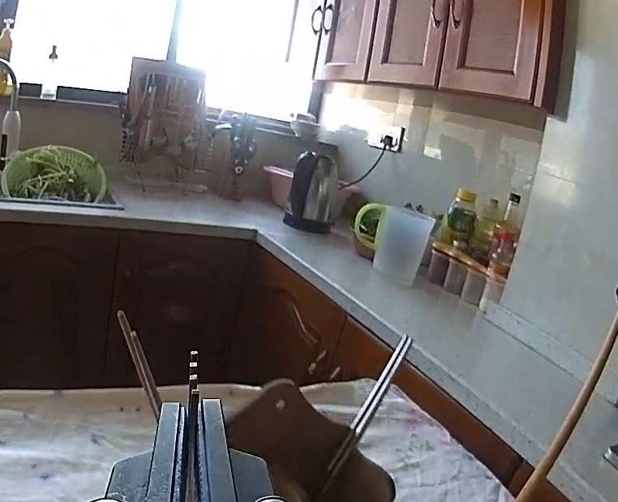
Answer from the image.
<question>Determine whether the spot at pixel 7,325 is positioned farther from the camera than the spot at pixel 546,449. Return JSON.</question>
<answer>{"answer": true}</answer>
<question>Checking: how far is the spot at pixel 598,218 from my camera right now, in centimetres? A rough figure will do. Return JSON.</question>
<answer>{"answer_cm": 84}</answer>
<question>Depth reading at the spot at pixel 398,27, in centimetres? A rough figure will do. Return JSON.</question>
<answer>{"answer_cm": 128}</answer>
